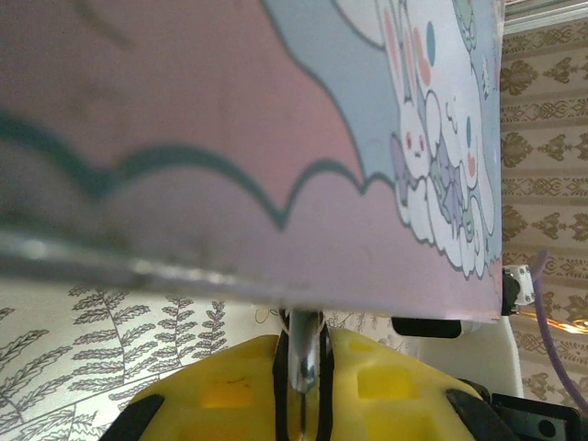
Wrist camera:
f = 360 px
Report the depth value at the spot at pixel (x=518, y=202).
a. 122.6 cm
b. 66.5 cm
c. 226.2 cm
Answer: b. 66.5 cm
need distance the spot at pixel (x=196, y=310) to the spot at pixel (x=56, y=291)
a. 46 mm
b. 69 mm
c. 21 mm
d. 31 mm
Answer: a. 46 mm
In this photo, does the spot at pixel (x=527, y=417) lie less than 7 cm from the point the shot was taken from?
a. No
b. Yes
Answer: a. No
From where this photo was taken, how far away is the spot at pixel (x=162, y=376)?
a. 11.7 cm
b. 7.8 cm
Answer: a. 11.7 cm
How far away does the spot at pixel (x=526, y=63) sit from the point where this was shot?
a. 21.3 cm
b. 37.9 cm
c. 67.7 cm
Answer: c. 67.7 cm
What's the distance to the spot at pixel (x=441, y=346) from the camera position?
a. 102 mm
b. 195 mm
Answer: b. 195 mm
